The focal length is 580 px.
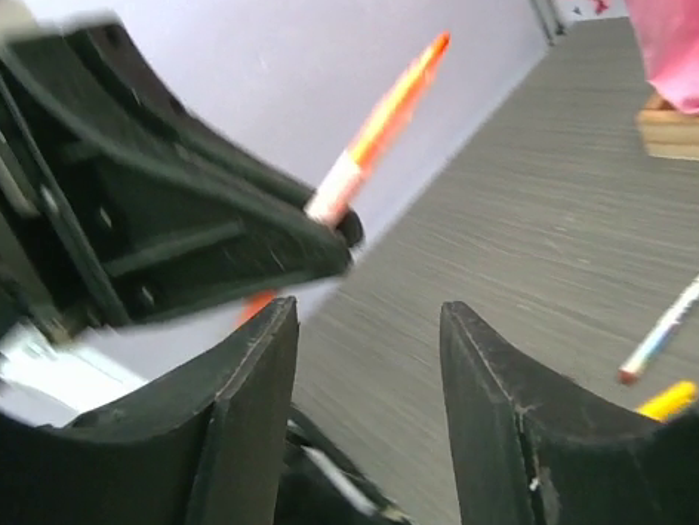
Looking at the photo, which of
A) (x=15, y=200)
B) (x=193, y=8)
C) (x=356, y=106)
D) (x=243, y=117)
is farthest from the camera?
(x=356, y=106)

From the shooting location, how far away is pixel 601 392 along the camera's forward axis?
456 millimetres

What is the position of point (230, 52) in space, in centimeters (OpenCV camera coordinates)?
(-14.0, -24.6, 68.1)

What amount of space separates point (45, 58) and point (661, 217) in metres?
0.53

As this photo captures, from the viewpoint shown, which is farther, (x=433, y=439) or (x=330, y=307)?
(x=330, y=307)

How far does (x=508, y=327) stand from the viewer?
21.85 inches

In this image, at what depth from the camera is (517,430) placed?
0.07 m

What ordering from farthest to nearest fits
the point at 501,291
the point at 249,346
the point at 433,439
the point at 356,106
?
the point at 356,106 > the point at 501,291 > the point at 433,439 > the point at 249,346

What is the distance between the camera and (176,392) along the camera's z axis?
3.43 inches

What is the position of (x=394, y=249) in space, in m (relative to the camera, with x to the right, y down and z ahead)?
(0.059, -0.016, 0.746)

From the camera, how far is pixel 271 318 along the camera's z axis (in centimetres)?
12.8

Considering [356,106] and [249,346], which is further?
[356,106]

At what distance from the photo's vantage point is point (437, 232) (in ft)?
2.36

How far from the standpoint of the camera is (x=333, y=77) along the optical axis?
0.75 metres

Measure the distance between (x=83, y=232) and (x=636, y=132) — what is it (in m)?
0.62

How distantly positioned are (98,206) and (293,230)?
6.5cm

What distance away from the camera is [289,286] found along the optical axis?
0.19 meters

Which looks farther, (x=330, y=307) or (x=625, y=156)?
(x=330, y=307)

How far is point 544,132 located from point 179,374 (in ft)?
2.35

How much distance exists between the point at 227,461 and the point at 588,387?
446mm

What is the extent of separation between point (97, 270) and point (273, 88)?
1.872ft

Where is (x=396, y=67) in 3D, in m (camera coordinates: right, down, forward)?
(0.065, -0.271, 0.797)

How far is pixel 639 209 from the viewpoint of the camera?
0.56 metres
